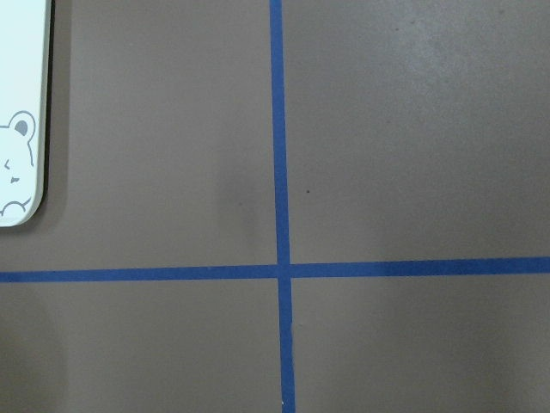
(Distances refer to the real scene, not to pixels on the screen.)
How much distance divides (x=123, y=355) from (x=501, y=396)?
281mm

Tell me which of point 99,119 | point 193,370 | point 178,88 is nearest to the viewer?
point 193,370

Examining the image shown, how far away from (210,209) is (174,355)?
120 millimetres

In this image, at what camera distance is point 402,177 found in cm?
27.4

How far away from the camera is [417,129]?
0.898 feet

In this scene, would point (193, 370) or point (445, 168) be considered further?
point (193, 370)

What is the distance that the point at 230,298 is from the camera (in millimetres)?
306

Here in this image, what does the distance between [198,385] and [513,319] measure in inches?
8.94

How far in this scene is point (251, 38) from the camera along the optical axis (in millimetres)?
319

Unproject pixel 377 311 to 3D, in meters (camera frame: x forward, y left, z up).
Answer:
(0.272, -0.070, -0.073)

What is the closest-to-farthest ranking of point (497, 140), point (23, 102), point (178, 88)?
point (497, 140) < point (178, 88) < point (23, 102)

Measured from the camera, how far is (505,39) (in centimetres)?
26.1

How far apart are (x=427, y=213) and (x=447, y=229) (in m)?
0.016

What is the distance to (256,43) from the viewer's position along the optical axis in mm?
317

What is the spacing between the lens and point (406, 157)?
0.899ft

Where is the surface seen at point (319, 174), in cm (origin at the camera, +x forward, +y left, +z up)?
(29.2, -3.2, 2.3)

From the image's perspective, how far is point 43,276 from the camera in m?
0.365

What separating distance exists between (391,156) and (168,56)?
0.681 ft

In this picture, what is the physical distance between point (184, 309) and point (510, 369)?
0.231m

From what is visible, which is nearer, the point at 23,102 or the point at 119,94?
the point at 119,94

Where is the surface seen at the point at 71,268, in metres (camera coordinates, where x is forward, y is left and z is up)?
(0.355, 0.183, -0.056)

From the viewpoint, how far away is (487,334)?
0.250 metres

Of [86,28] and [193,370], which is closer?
[193,370]
